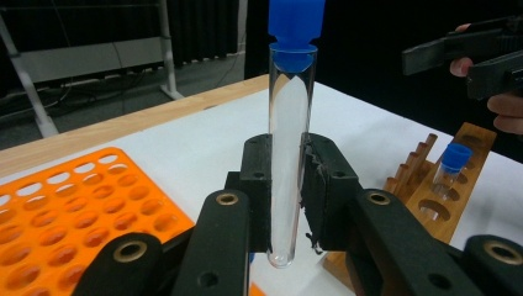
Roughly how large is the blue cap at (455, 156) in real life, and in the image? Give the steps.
Actual span ≈ 2.0 cm
Endpoints: (448, 169), (462, 145)
Span in the image = √((462 - 448)² + (169 - 145)²) = 28 px
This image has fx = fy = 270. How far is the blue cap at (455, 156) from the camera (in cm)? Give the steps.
Distance = focal length × actual span / span in the image = 270 × 2.0 / 28 = 19.3 cm
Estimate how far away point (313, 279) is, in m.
0.240
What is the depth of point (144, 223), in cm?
21.5
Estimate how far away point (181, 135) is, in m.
0.408
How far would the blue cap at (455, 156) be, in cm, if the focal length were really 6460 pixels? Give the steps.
Distance = focal length × actual span / span in the image = 6460 × 2.0 / 28 = 461.4 cm
